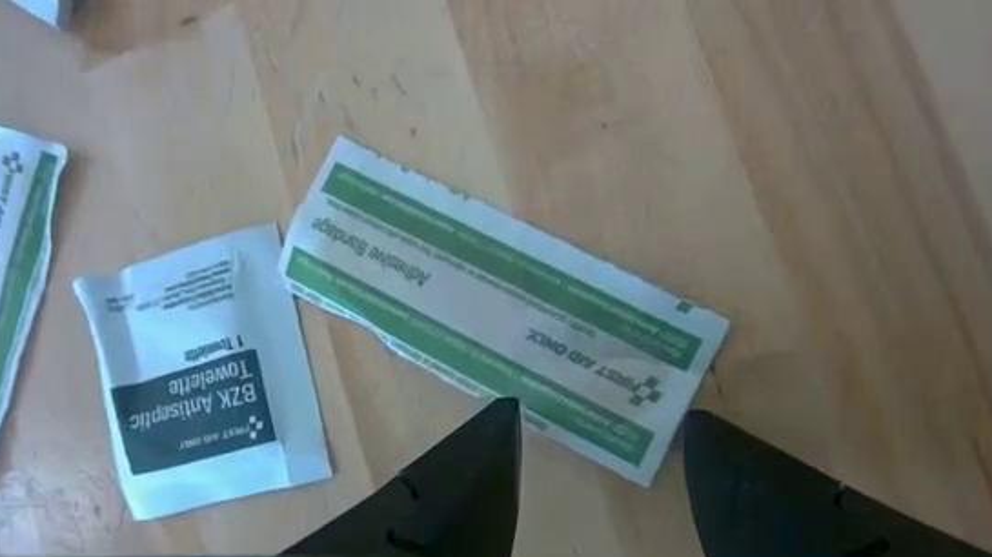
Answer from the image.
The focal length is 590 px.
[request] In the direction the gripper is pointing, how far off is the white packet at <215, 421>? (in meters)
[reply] 0.006 meters.
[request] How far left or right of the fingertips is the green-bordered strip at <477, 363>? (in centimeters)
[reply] 2.2 centimeters to the left.
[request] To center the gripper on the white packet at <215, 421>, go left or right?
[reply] Left.
